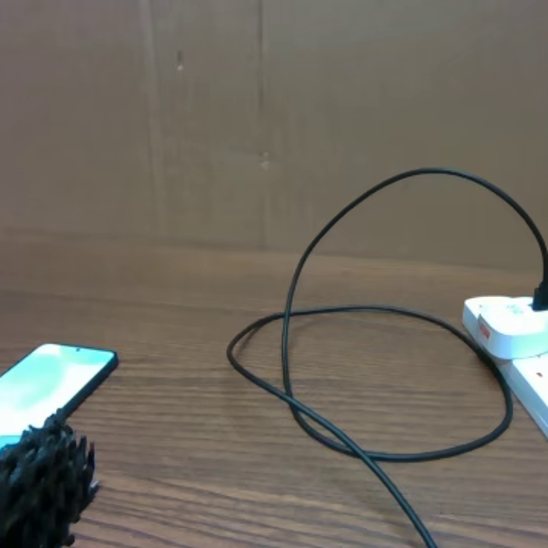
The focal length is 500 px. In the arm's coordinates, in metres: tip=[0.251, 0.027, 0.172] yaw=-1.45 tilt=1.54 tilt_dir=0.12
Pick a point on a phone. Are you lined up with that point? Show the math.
Phone: pixel (60, 373)
Going straight down, the gripper lands: below the picture
Error right in the picture ≈ -0.217 m
Error up in the picture ≈ 0.247 m
Picture right, in the arm's axes = (cos(yaw), sin(yaw)) = (cos(-1.45), sin(-1.45)) = (0.121, -0.993)
Picture up, in the arm's axes = (-sin(yaw), cos(yaw)) = (0.993, 0.121)
Move = error right × picture right + error up × picture up = -0.217 × (0.121, -0.993) + 0.247 × (0.993, 0.121) = (0.219, 0.245) m
Goal = tip + move = (0.251, 0.027) + (0.219, 0.245) = (0.470, 0.272) m
Distance to move = √(0.219² + 0.245²) = 0.329 m
Lined up (within 0.02 m)? 0.329 ≥ 0.02, so no
